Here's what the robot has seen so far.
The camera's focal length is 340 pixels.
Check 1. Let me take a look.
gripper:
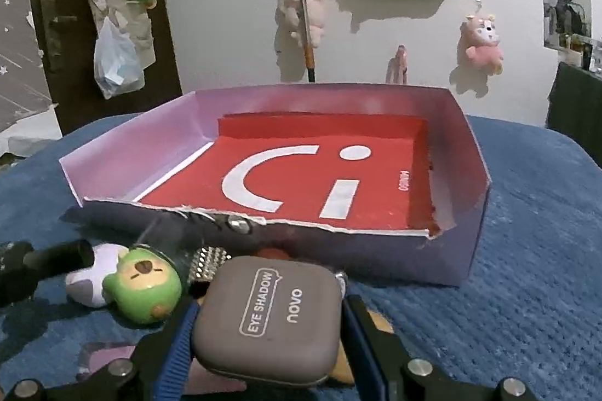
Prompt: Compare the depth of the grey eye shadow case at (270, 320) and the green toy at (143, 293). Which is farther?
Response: the green toy

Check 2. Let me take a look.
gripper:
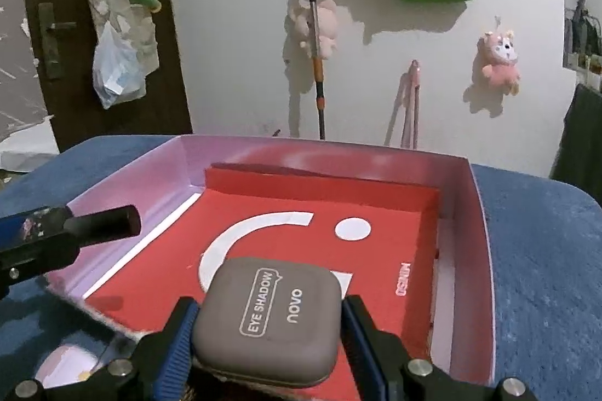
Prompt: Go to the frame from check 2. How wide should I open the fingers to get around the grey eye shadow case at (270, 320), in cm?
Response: 4.6 cm

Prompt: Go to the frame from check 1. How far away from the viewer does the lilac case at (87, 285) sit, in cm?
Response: 18.7 cm

